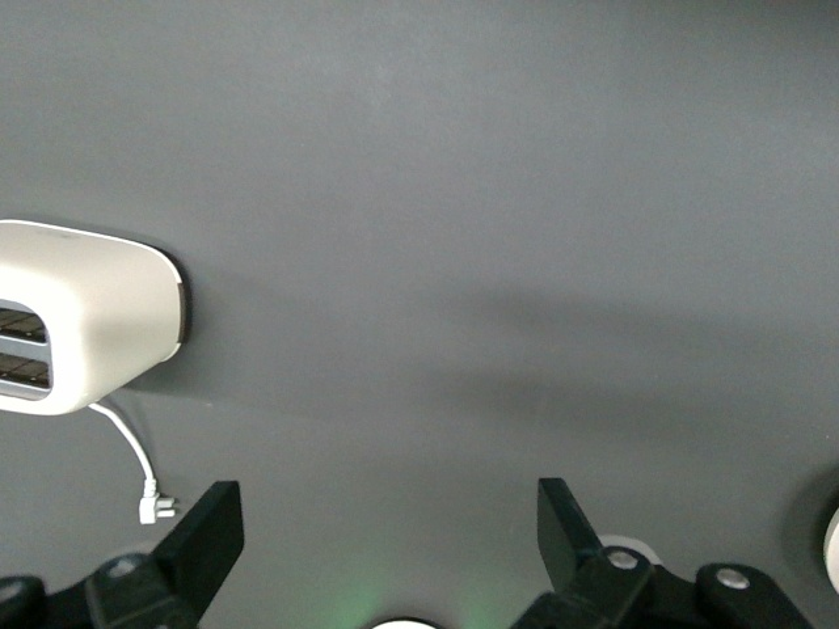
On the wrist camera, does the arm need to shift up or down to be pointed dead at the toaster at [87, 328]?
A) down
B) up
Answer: B) up
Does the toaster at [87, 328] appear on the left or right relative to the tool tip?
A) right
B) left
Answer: B) left
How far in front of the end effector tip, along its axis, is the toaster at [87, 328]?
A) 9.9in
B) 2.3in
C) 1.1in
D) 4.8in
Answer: A) 9.9in
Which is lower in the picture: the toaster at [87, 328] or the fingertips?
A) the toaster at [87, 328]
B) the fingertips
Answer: B) the fingertips
